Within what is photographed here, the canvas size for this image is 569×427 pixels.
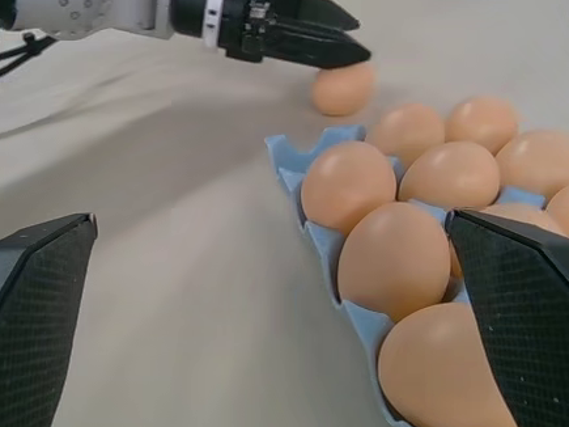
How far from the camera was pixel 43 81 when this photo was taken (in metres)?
0.422

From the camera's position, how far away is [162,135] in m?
0.352

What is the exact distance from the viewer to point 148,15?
1.128 feet

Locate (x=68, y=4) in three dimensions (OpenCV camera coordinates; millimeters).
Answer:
(-136, -131, 311)

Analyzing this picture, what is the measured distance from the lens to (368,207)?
0.220 meters

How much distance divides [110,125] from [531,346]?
336mm

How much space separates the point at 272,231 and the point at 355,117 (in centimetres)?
14.3

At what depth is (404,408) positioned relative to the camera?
16.1cm

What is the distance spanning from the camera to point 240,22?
1.113ft

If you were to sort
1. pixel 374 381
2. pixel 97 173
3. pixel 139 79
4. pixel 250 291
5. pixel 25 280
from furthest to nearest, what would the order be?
1. pixel 139 79
2. pixel 97 173
3. pixel 250 291
4. pixel 374 381
5. pixel 25 280

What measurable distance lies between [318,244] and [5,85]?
13.45 inches

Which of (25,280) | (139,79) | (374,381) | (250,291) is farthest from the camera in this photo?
(139,79)

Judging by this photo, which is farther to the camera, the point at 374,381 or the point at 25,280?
the point at 374,381

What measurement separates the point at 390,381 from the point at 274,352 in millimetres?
59

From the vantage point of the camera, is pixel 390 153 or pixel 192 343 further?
pixel 390 153

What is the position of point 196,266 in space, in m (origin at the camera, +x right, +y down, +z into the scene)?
(-0.042, 0.025, 0.248)

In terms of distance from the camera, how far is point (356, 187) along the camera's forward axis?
0.222 m

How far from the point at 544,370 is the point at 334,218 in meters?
0.145

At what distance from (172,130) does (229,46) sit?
0.230 feet

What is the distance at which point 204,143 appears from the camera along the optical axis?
342 mm

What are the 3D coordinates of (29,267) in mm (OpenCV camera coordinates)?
(-35, 8, 70)

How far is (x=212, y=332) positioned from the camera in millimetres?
217
